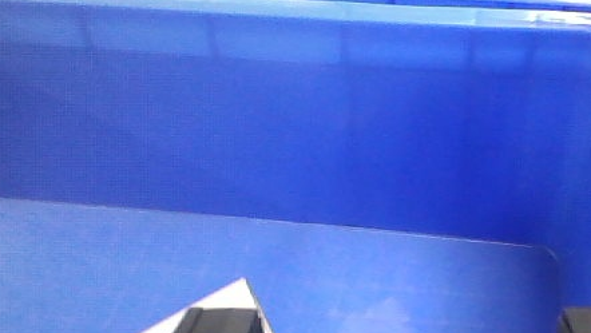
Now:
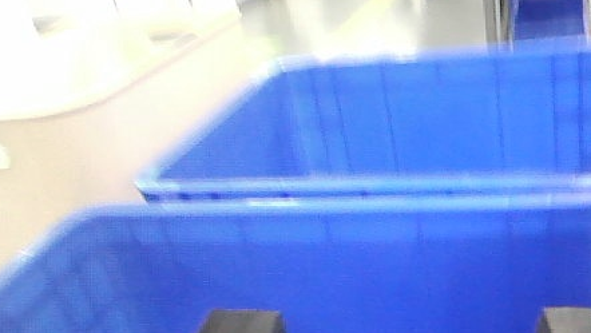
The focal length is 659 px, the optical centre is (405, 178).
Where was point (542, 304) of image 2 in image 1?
[500, 156]
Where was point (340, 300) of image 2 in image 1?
[234, 134]
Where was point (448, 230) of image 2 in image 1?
[387, 52]
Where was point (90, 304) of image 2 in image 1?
out of view
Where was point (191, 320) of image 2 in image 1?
[29, 146]
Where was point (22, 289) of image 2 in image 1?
out of view
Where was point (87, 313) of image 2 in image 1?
out of view
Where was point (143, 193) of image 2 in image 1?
out of view
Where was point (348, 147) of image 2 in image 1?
out of view
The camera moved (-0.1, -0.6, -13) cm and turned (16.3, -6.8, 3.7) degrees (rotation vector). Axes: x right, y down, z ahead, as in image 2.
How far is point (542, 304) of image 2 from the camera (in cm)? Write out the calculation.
Same point in image 1: (500, 156)
Lens distortion: small
Without the rotation = (500, 156) rotated by (-16.3, 6.8, -3.7) degrees = (591, 340)
Disparity in x = 591 - 542 = 49 px
Pixels from centre = 591 - 405 = 186 px
Depth = (focal length * move right - pixels from centre * move ahead) / disparity = (659 * (-0.1) - 186 * (-13)) / 49 = (-65.9 - (-2418)) / 49 = 2352.1 / 49 = 48.0 cm
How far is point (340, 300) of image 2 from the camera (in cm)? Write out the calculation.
Same point in image 1: (234, 134)
Lens distortion: small
Without the rotation = (234, 134) rotated by (-16.3, 6.8, -3.7) degrees = (316, 332)
Disparity in y = 332 - 300 = 32 px
Pixels from centre = 332 - 178 = 154 px
Depth = (focal length * move down - pixels from centre * move ahead) / disparity = (659 * (-0.6) - 154 * (-13)) / 32 = (-395.4 - (-2002)) / 32 = 1606.6 / 32 = 50.2 cm
